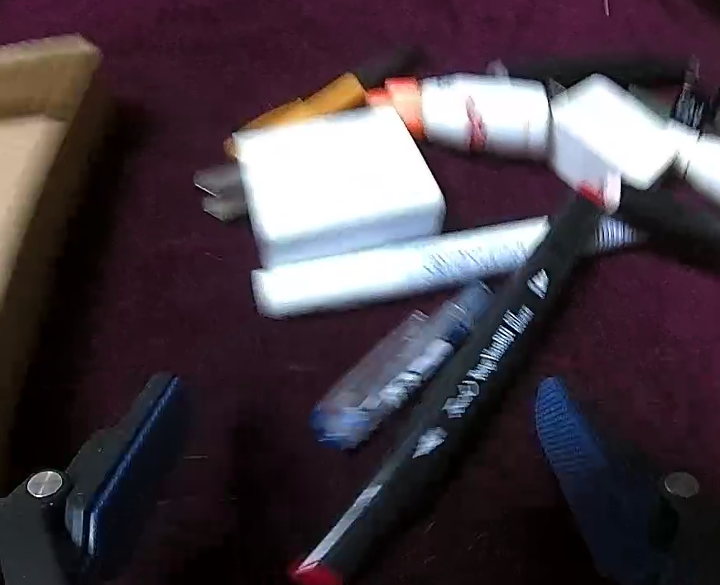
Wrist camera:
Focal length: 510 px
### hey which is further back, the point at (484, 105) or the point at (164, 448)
the point at (484, 105)

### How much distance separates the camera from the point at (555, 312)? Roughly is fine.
about 165 mm

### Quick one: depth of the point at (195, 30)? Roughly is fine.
about 241 mm

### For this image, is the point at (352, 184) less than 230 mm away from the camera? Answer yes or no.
yes

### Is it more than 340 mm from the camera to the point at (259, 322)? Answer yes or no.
no

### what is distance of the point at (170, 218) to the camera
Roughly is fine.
about 177 mm

